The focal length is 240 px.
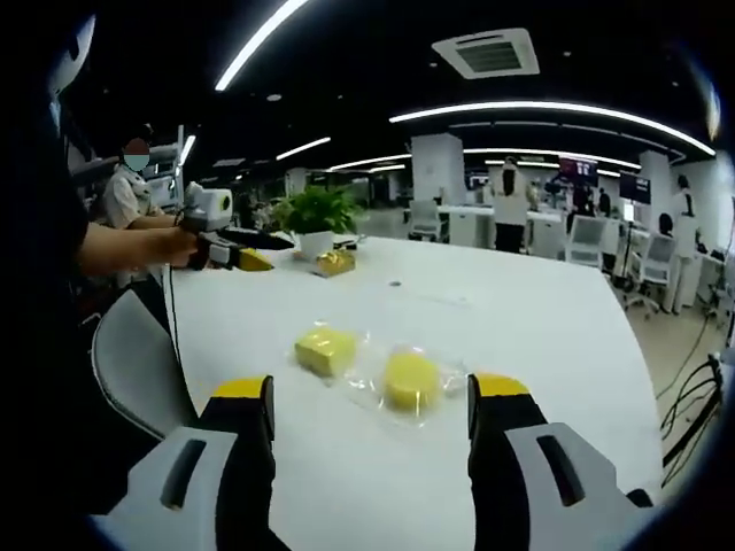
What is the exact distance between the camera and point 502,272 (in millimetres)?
753

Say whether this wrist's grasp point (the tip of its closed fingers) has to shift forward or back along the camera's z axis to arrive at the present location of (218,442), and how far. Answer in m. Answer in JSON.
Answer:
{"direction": "back", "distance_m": 0.077}

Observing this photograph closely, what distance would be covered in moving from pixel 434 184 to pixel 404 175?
2.399ft

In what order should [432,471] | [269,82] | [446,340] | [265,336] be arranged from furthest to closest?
[269,82] → [265,336] → [446,340] → [432,471]

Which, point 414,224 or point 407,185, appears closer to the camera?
point 414,224

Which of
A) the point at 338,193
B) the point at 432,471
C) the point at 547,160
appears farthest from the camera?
the point at 547,160

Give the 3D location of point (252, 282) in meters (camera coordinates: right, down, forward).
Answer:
(-0.433, 0.041, 0.824)

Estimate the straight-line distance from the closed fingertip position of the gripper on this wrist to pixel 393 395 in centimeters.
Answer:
18.7

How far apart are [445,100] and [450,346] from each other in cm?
426.9

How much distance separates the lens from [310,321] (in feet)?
1.76

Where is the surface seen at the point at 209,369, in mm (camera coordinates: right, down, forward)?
(-303, 185, 361)

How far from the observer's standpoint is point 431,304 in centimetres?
58.1

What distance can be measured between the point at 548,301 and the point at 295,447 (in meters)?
0.65

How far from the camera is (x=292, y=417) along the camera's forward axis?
277mm

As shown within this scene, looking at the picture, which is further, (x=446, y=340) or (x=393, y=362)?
(x=446, y=340)

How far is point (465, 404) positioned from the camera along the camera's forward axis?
278 millimetres

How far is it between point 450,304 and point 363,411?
1.196 ft

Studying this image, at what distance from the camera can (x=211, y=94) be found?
84.41 inches

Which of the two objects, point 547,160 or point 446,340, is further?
point 547,160

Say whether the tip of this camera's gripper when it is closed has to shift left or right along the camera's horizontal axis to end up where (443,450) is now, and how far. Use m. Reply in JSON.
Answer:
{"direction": "right", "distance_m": 0.074}

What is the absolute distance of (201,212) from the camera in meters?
0.29

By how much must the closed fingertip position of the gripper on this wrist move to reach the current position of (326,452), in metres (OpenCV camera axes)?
(-0.062, 0.157, 0.096)

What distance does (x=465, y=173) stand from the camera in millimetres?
5262

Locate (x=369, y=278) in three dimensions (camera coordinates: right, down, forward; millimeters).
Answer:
(-1, 21, 789)

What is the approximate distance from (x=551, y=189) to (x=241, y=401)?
6257 millimetres

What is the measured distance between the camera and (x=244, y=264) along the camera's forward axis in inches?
10.86

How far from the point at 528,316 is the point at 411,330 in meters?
0.28
